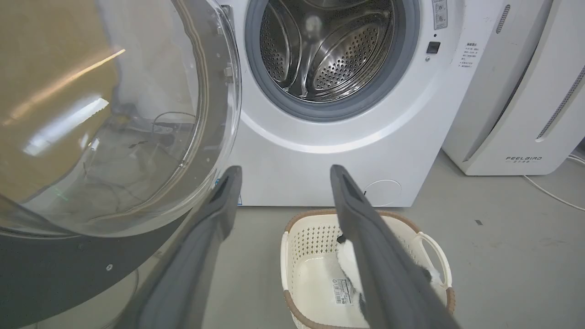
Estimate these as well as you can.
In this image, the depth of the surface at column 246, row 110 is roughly 52.5 centimeters.
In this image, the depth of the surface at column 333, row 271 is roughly 54.7 centimeters.
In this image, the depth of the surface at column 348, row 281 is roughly 52.4 centimeters.
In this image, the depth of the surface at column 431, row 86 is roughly 47.8 centimeters.
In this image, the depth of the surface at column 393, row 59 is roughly 46.4 centimeters.
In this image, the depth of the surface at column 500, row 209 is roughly 71.9 centimeters.
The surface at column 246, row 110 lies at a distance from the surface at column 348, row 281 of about 47.1 centimeters.
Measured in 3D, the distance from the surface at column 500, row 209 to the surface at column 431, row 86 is 57.2 centimeters.
